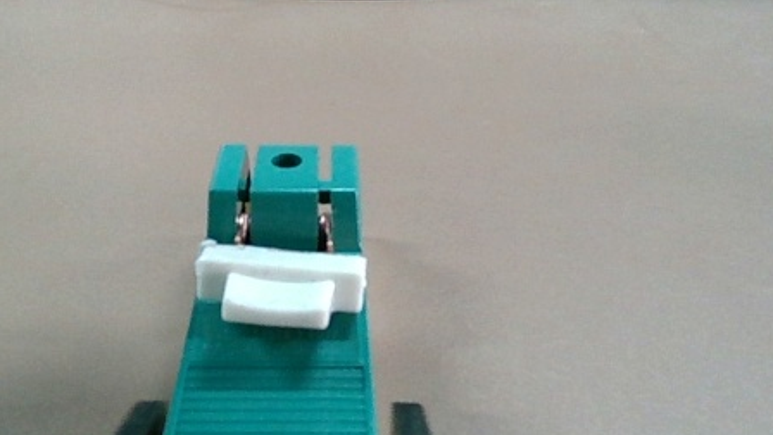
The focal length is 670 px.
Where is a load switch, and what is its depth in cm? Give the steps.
Pixel: (273, 382)
Edges: (182, 355), (371, 355)
Apparent span = 371 - 182 = 189 px
Physical span ~ 4.2 cm
Distance = focal length * physical span / apparent span = 670 * 4.2 / 189 = 14.9 cm
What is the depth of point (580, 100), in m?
0.347
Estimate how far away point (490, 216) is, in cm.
25.4
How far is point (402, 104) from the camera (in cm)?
34.0
